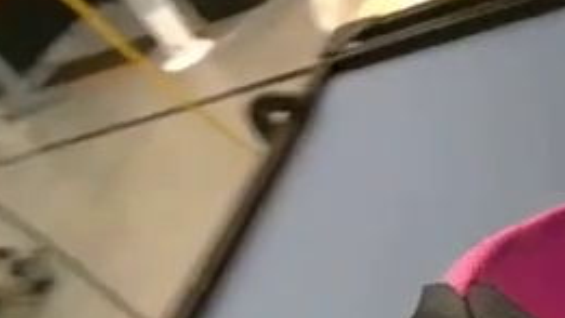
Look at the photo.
Query: camera to pixel (x=139, y=126) distance pls
Answer in a sentence.
Result: Pixel (x=139, y=126) appears at a camera distance of 4.34 m.
Query: Pixel (x=332, y=213) is how far from the camera? Answer in a sentence.
Result: The depth of pixel (x=332, y=213) is 0.60 m.
Query: Give me the range from the camera to pixel (x=260, y=74). Answer in a sentence.
Result: Pixel (x=260, y=74) is at a depth of 3.87 m.
Query: Estimate the camera's range to pixel (x=63, y=94). Answer in a sentence.
Result: From where the picture was taken, pixel (x=63, y=94) is about 5.67 m away.
Query: Report the depth value at pixel (x=33, y=27). Answer in a sentence.
Result: Relative to the camera, pixel (x=33, y=27) sits at a depth of 5.36 m.
Query: How far into the scene is pixel (x=490, y=295), counting from the camera? Answer in a sentence.
Result: From the lens, pixel (x=490, y=295) is about 0.09 m away.
Query: What's the camera depth reading for pixel (x=76, y=156)? Answer in a sentence.
Result: The depth of pixel (x=76, y=156) is 4.53 m.
Query: Distance from pixel (x=332, y=213) to pixel (x=63, y=94)? Answer in a sentence.
Result: Going straight from pixel (x=63, y=94) to pixel (x=332, y=213) covers 5.35 m.
